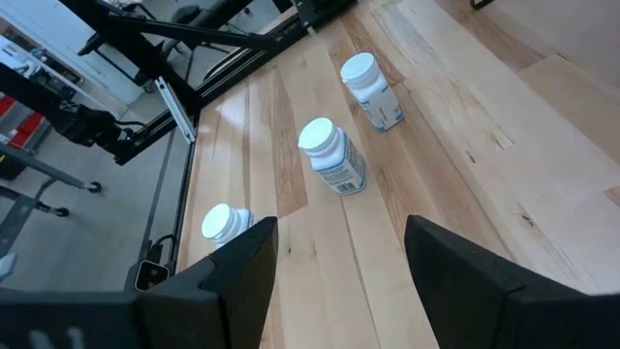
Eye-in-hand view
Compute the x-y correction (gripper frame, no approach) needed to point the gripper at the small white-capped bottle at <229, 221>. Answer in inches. 3.8 in left and 4.0 in down
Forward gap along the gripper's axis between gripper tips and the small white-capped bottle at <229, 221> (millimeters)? ~192 mm
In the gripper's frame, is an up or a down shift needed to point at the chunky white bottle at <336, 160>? down
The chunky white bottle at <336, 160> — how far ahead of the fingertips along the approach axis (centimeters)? ~20.7 cm
